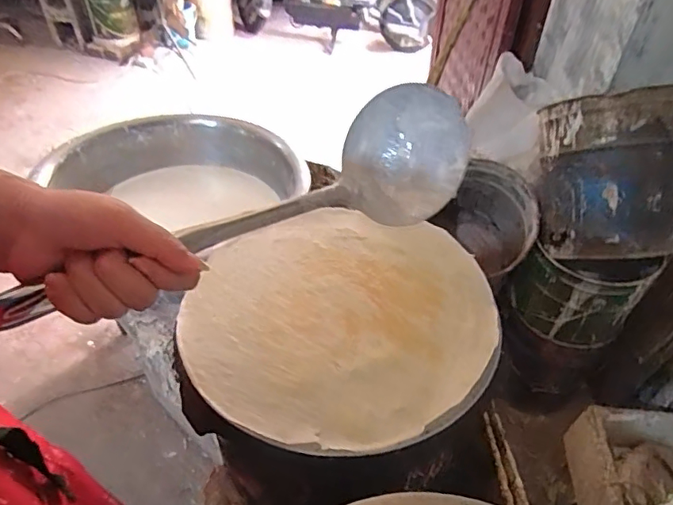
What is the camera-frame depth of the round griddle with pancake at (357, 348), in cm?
62.0
